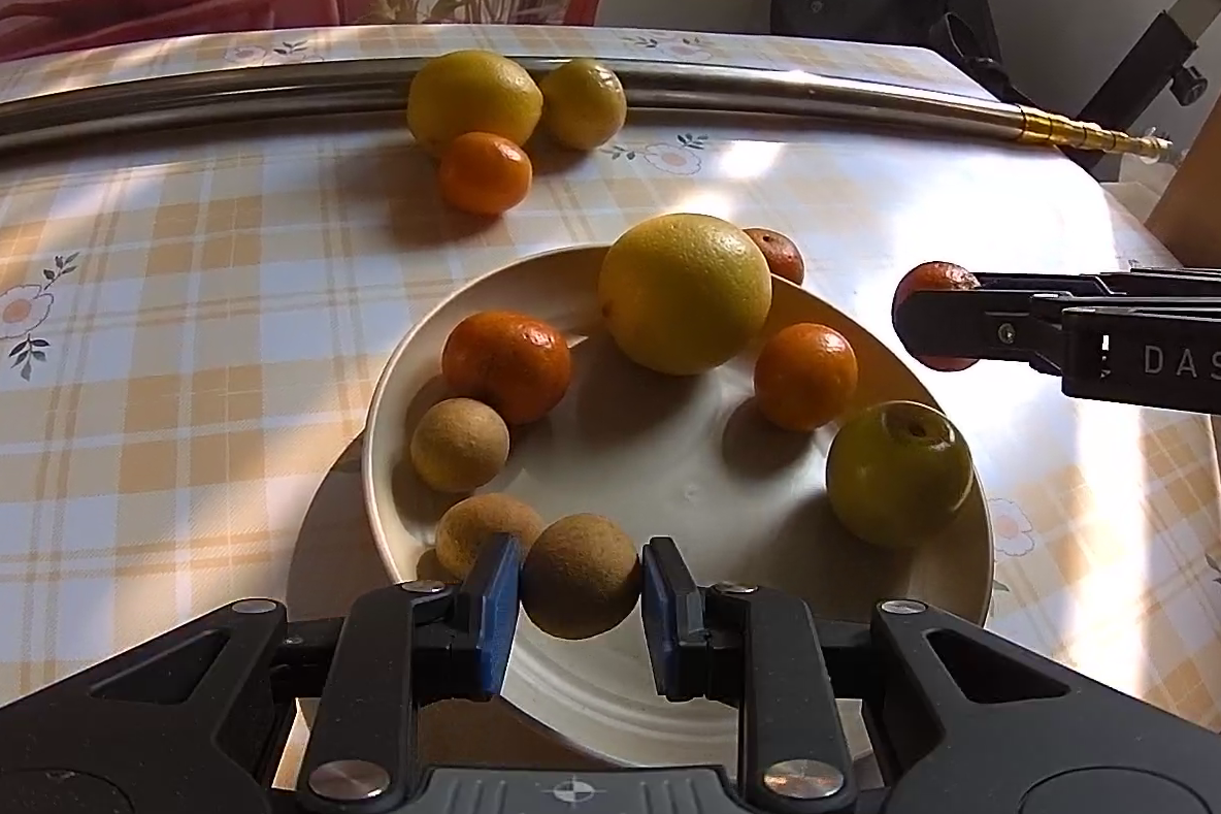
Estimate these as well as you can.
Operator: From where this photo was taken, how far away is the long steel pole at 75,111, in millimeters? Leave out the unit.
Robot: 312
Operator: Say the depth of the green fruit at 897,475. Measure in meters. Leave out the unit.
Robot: 0.216
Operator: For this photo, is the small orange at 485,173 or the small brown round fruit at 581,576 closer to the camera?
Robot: small brown round fruit
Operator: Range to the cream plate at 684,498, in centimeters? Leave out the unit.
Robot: 24.1
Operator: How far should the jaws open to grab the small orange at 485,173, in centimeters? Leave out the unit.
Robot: 4.0
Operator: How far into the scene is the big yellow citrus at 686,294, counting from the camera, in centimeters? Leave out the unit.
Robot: 24.5
